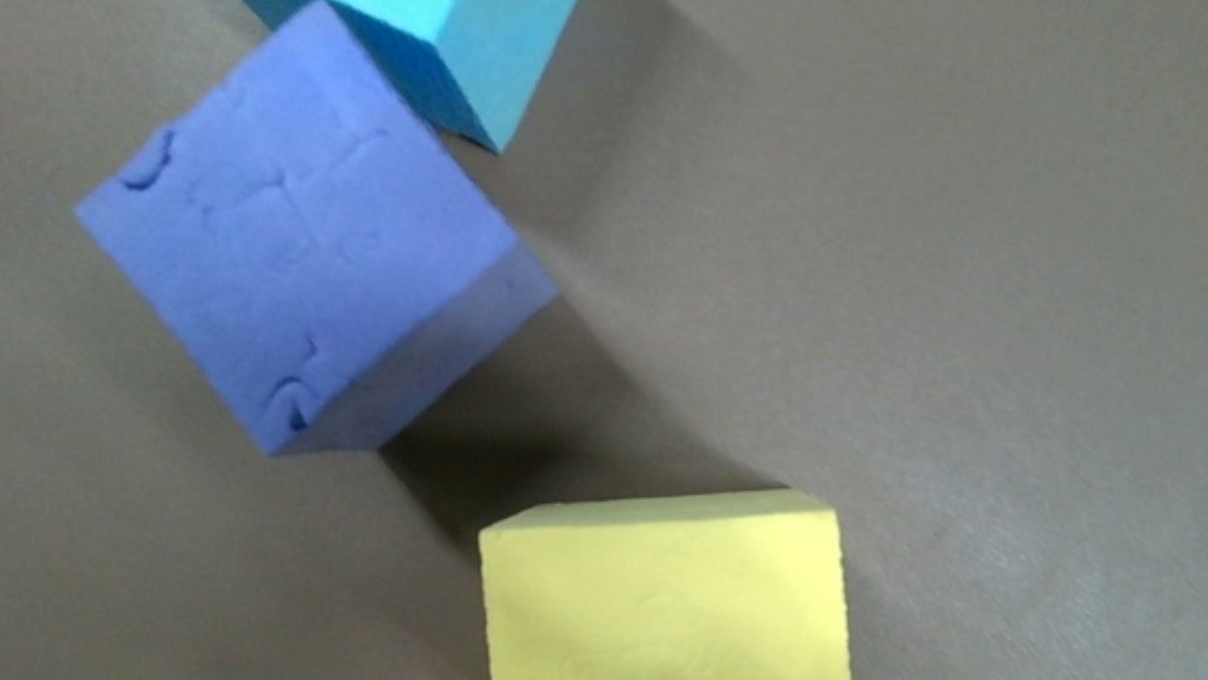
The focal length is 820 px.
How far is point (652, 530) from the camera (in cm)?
14.4
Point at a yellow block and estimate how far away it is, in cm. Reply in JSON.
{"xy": [665, 670], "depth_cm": 14.3}
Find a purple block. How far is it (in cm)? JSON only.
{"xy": [296, 275], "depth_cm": 14.8}
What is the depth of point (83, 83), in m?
0.213
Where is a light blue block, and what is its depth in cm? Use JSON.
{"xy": [402, 3], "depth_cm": 14.8}
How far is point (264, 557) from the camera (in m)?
0.208
